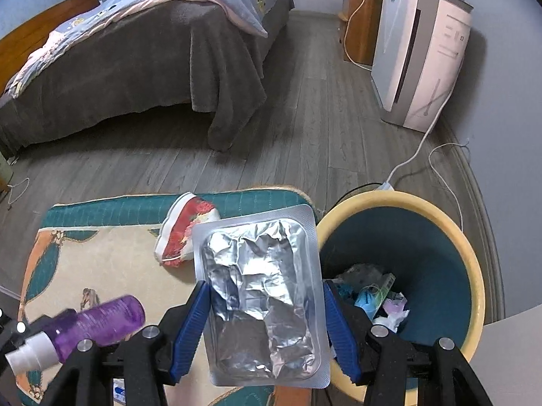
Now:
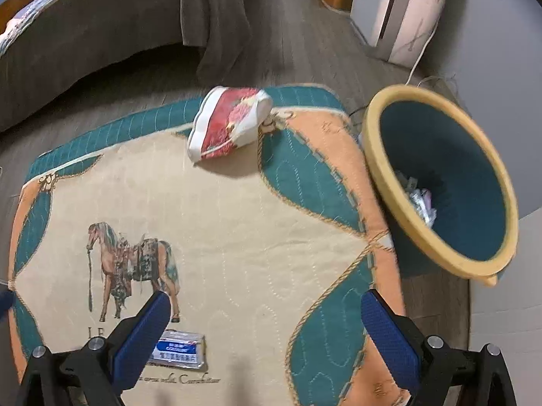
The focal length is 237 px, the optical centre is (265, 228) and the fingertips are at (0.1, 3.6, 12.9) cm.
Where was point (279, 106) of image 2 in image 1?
[233, 217]
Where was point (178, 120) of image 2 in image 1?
[154, 218]
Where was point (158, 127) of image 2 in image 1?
[139, 221]
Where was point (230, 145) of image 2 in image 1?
[180, 261]
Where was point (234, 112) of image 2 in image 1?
[189, 227]
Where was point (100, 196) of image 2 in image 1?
[94, 266]
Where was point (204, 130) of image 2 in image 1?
[167, 238]
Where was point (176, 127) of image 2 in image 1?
[152, 225]
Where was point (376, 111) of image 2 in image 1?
[330, 223]
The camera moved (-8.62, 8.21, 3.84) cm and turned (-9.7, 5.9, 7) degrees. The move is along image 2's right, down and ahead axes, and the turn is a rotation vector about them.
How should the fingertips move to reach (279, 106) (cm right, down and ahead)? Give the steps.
Match in image 1: (233, 217)
Lens distortion: too large to triangulate
Depth by eye ≈ 24.3 cm
Right of the camera ≈ 1.6 cm
Down from the camera ≈ -13.9 cm
From the fingertips = (right, down, depth) - fingertips = (1.6, -13.9, 24.3) - (0.1, 3.6, 12.9) = (1.5, -17.5, 11.4) cm
Would the fingertips close on that exact spot? no
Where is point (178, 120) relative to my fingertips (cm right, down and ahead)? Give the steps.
Match in image 1: (154, 218)
Lens distortion: too large to triangulate
Depth by eye ≈ 24.2 cm
Right of the camera ≈ -10.1 cm
Down from the camera ≈ -12.6 cm
From the fingertips = (right, down, depth) - fingertips = (-10.1, -12.6, 24.2) - (0.1, 3.6, 12.9) = (-10.2, -16.2, 11.3) cm
Would the fingertips close on that exact spot? no
